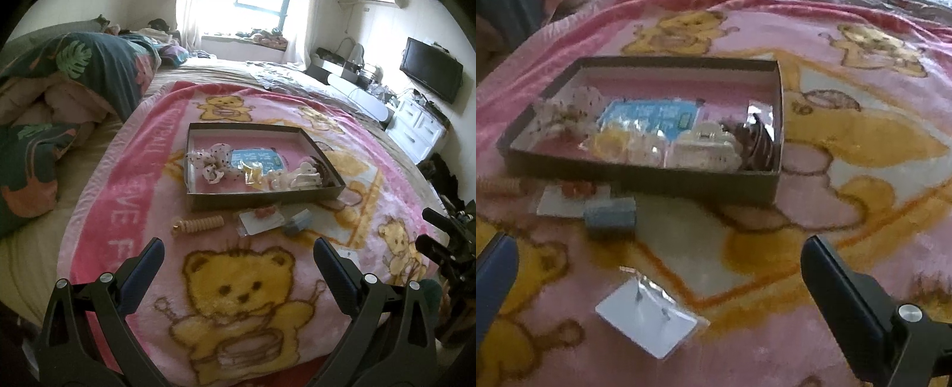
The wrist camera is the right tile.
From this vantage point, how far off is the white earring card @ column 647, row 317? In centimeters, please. 23
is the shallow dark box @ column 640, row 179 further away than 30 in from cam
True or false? false
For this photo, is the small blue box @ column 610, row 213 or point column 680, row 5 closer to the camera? small blue box @ column 610, row 213
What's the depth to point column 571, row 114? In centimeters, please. 39
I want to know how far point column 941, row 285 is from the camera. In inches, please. 10
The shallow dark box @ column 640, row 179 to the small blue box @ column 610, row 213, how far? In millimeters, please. 53
